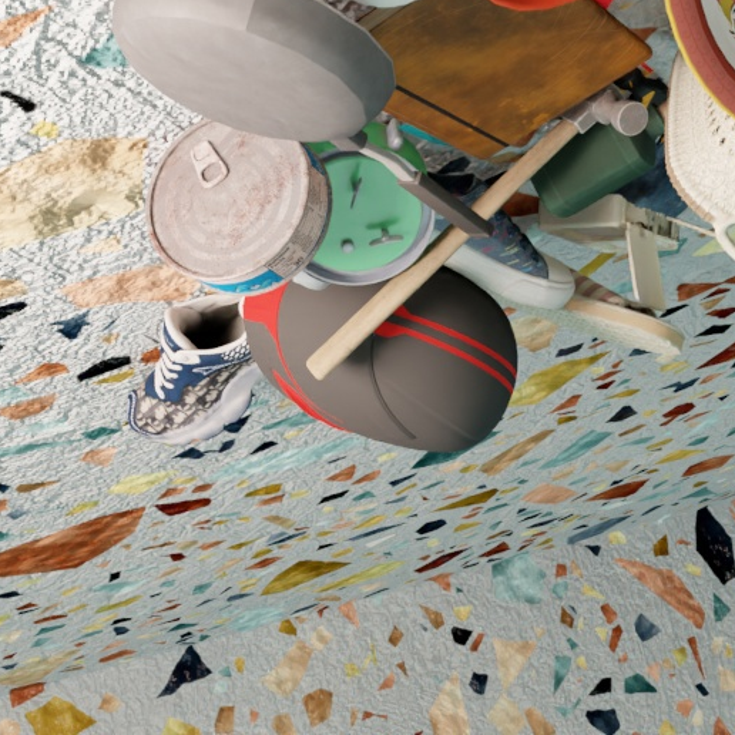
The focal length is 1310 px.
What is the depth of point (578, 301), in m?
1.26
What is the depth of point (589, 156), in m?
1.06
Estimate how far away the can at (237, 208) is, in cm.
95.2
